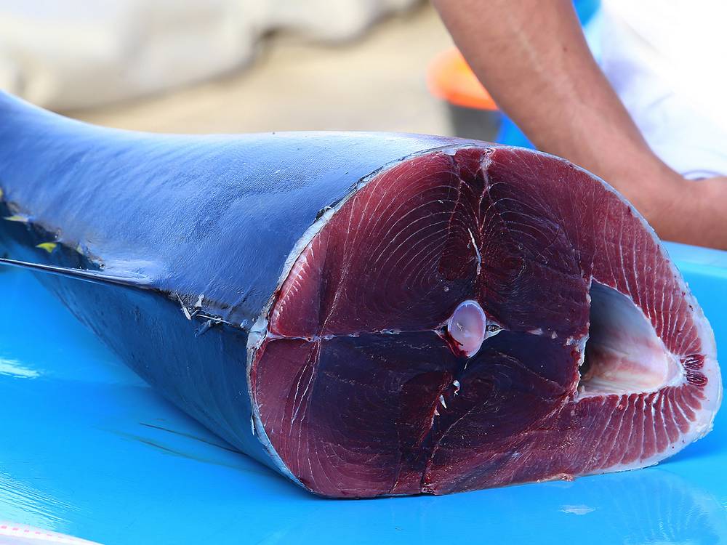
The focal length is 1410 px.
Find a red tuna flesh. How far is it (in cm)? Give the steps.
Location: (478, 333)
Edge pixels: (253, 354), (700, 315)
Size in the image = sqrt((700 - 253)^2 + (354 - 315)^2) = 449 px
Actual size: about 34.0 cm
Depth = focal length * actual size / size in the image = 1410 * 34.0 / 449 = 106.8 cm
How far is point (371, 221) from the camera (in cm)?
101.2
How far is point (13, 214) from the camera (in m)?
1.37
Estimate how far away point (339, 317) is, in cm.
101.8
